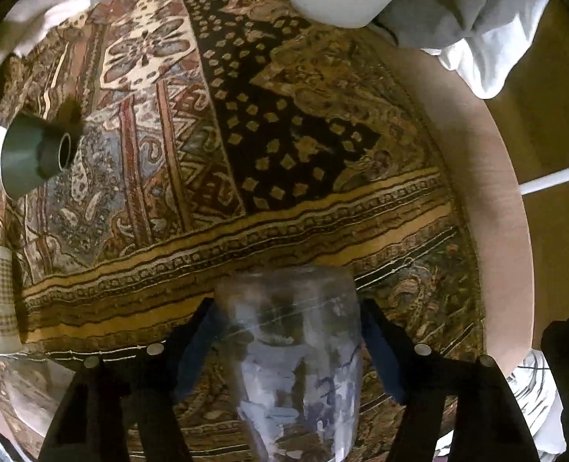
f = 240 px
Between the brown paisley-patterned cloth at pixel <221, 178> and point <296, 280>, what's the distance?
9.2 centimetres.
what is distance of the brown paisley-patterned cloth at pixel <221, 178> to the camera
15.4 centimetres.
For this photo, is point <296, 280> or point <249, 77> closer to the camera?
Point <296, 280>.
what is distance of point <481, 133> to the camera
20.9 centimetres.
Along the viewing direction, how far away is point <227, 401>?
13.1 centimetres.
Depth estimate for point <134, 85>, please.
15.4 centimetres.
